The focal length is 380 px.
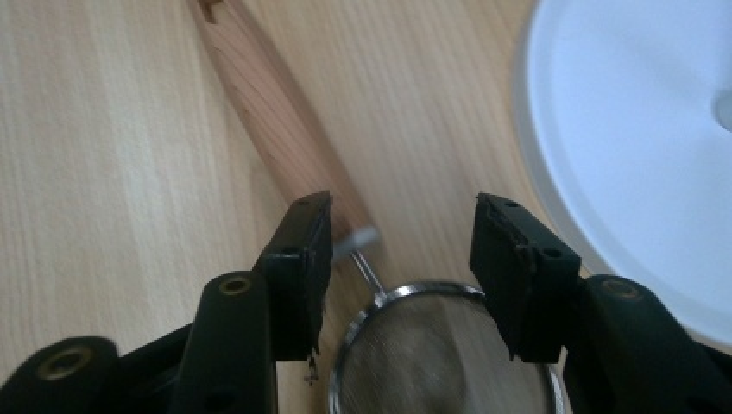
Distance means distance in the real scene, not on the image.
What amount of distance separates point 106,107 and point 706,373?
0.574ft

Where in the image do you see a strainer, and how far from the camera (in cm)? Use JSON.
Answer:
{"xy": [441, 354], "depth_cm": 14.0}

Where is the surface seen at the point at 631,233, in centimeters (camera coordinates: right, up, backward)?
(11.0, -1.1, -15.3)

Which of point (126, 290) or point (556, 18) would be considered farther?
point (556, 18)

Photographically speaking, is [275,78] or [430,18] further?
[430,18]

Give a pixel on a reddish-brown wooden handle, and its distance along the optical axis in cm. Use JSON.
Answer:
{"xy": [278, 112], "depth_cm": 13.6}

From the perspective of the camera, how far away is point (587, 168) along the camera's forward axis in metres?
0.155

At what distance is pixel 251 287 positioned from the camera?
0.069 meters

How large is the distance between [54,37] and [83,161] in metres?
0.050

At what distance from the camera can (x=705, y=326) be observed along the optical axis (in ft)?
0.490

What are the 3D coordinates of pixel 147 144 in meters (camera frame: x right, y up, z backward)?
(-0.079, 0.023, -0.136)

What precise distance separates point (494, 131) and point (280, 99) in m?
0.091

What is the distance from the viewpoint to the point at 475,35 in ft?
0.560

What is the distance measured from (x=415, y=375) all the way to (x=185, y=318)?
0.083 metres

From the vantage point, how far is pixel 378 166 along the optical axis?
150 millimetres

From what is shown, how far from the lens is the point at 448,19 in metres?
0.170

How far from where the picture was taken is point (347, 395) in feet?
0.429

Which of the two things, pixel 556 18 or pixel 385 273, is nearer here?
pixel 385 273

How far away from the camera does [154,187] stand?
13.3cm
